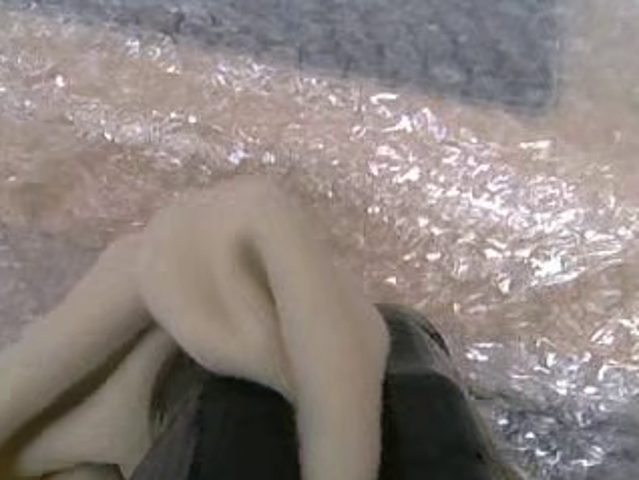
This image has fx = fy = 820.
pixel of the cream cloth	<197, 344>
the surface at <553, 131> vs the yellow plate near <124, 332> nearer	No yellow plate in this image.
